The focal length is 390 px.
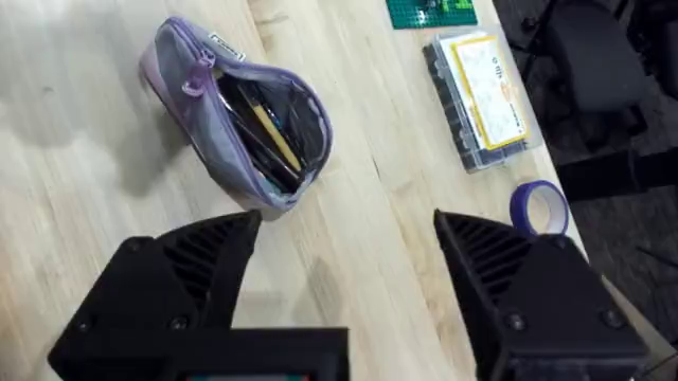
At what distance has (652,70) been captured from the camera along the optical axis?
170.3cm

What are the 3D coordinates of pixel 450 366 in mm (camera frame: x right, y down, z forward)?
(137, 233, 495)

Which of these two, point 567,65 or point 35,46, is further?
point 567,65

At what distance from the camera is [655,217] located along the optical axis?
217.5cm

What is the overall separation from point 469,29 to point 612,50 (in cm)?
124.4

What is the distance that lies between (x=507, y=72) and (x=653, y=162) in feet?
3.364

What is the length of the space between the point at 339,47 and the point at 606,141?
2.074 metres

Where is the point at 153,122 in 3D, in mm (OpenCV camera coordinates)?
(-199, -66, 404)

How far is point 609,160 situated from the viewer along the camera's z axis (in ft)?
4.398

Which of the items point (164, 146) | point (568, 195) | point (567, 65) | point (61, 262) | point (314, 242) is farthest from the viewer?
point (568, 195)

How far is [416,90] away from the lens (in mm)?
547

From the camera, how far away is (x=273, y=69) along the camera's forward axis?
36.3cm

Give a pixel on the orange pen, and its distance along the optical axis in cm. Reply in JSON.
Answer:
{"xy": [284, 149], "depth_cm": 42.1}

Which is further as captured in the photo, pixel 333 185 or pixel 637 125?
pixel 637 125

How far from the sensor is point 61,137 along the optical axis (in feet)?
1.212

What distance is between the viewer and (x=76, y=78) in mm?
383

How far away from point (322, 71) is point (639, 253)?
231.2 cm

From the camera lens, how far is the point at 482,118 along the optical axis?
1.766 feet
